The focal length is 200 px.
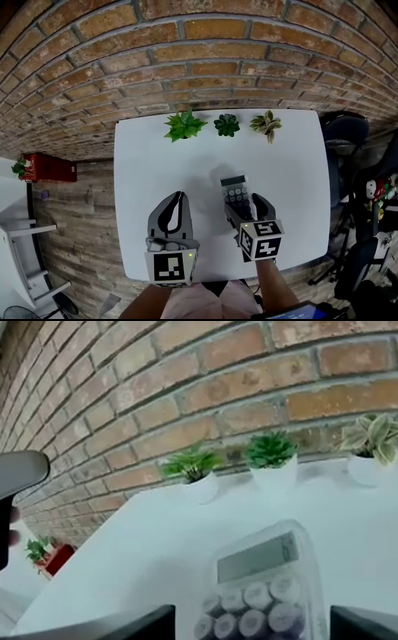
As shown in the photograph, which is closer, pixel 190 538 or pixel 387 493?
pixel 387 493

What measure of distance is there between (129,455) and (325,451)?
434 millimetres

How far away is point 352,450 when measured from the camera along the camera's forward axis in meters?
0.19

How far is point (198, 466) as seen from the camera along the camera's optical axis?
318mm

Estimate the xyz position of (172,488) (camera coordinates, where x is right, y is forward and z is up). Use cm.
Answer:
(-6.2, 46.3, -1.9)

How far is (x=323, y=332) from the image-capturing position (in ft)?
0.71

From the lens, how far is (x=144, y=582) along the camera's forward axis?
236 millimetres

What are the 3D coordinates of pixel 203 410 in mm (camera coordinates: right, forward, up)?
(6, 362, 125)

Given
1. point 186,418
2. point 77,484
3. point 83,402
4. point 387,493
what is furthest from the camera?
point 77,484

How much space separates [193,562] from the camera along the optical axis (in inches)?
9.04

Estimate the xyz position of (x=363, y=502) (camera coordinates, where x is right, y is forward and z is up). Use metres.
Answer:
(0.187, 0.179, -0.020)

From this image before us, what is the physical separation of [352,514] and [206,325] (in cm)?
34.4

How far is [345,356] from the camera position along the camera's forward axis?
0.22 metres

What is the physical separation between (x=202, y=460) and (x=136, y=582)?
196 millimetres

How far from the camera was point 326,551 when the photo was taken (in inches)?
6.01

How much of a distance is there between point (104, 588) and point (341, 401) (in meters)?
0.44

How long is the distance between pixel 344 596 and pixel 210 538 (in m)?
0.17

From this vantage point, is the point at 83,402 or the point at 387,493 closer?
the point at 387,493

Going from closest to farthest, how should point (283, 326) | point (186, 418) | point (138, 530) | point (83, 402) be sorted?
point (283, 326) < point (138, 530) < point (186, 418) < point (83, 402)

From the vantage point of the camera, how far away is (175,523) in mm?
323

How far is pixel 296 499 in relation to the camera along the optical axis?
23.9 centimetres

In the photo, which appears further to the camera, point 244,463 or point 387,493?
point 244,463

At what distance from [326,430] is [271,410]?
96 mm
